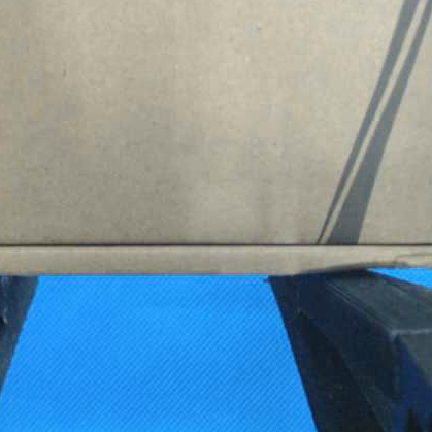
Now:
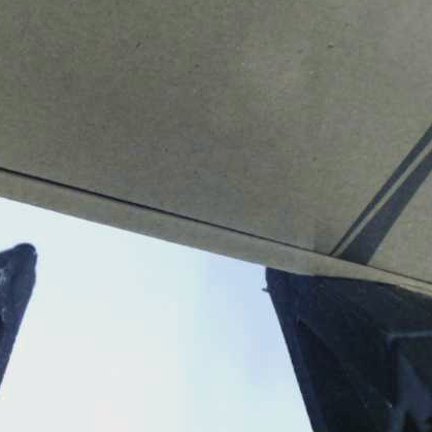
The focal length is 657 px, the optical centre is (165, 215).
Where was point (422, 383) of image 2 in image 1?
on the gripper
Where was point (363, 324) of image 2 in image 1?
on the gripper
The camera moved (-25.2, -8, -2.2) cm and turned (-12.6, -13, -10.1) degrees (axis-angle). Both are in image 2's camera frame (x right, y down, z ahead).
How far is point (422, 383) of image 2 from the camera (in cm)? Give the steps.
In image 1: it moves with the camera, so can't triangulate
Estimated depth ≈ 8.0 cm
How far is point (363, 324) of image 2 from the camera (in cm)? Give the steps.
In image 1: it moves with the camera, so can't triangulate
Estimated depth ≈ 9.9 cm
